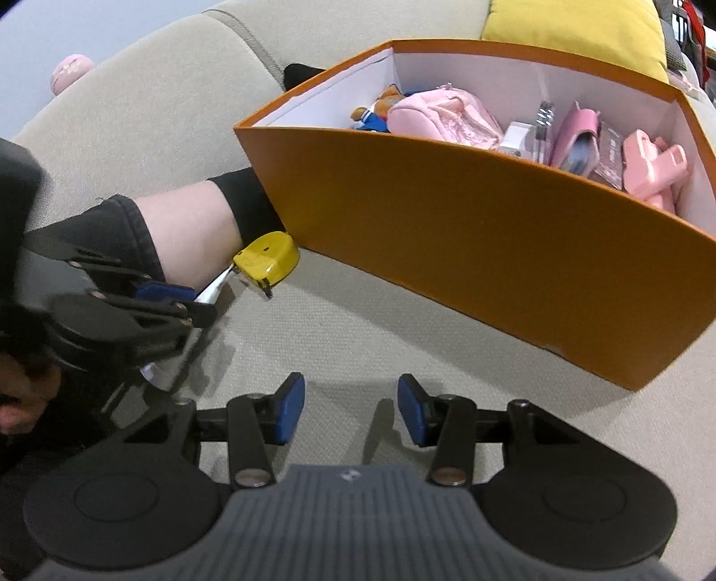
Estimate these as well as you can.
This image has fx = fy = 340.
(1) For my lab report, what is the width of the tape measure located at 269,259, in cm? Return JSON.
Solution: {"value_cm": 5.2}
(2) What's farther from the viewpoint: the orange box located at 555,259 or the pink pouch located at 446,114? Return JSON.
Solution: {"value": "pink pouch"}
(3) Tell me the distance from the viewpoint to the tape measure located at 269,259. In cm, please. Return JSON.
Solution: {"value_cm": 27.1}
